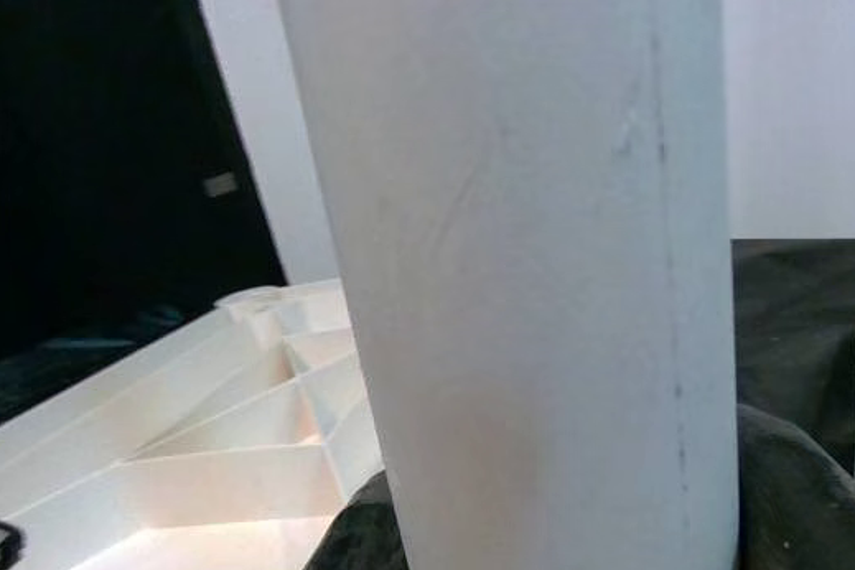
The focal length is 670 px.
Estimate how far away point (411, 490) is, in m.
0.06
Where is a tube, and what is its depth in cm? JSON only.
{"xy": [539, 325], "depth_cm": 5.4}
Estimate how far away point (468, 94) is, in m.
0.05
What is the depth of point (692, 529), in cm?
6.2
